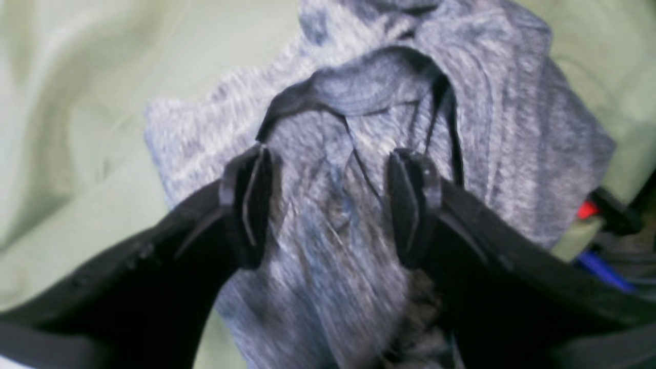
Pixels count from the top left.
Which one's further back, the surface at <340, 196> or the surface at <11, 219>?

Farther: the surface at <11, 219>

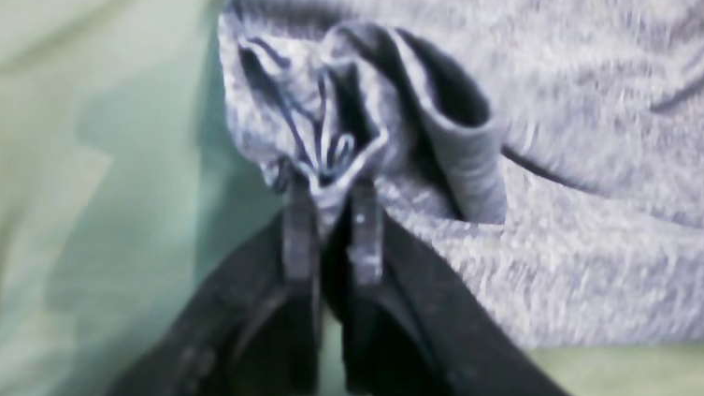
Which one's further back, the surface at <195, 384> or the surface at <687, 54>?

Farther: the surface at <687, 54>

